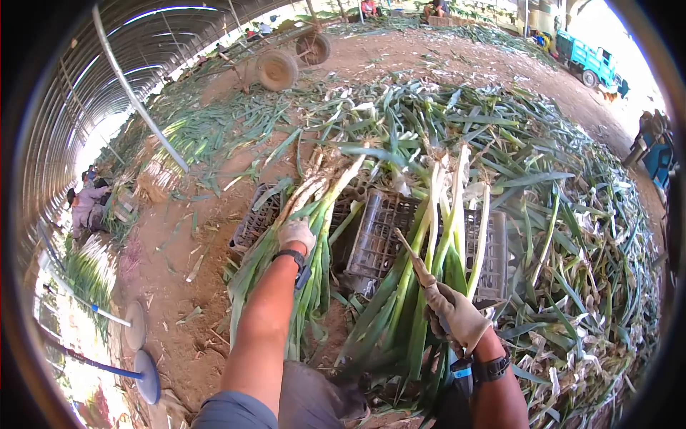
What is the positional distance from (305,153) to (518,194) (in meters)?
1.186

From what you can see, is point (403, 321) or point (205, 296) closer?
point (403, 321)

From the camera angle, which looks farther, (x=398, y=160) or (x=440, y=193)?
(x=398, y=160)

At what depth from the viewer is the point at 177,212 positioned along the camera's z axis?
4.211ft

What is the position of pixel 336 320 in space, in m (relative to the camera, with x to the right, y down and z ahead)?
(-0.052, 0.388, 0.803)

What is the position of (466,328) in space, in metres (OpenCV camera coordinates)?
(0.179, 0.164, 0.273)

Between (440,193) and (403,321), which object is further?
(440,193)

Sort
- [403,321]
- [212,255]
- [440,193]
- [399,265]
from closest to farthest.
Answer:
1. [403,321]
2. [399,265]
3. [440,193]
4. [212,255]

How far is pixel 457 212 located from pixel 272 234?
56.7 cm

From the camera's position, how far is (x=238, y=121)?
68.42 inches

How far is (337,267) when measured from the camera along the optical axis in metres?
0.620

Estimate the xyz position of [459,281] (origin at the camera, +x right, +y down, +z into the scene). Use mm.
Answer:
(262, 143, 466)

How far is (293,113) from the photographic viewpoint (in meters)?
1.600

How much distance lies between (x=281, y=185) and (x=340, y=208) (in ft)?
0.886

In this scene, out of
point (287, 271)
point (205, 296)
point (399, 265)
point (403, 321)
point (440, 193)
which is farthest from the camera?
point (205, 296)

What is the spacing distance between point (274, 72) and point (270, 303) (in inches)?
85.97

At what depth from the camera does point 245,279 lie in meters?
0.605

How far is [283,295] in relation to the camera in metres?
0.375

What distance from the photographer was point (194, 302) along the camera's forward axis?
0.906m

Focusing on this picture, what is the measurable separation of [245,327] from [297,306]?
0.297m

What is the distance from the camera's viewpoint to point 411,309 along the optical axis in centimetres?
49.2

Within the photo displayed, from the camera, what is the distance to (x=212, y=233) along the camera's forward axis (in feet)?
3.691

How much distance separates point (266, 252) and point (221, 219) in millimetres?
747
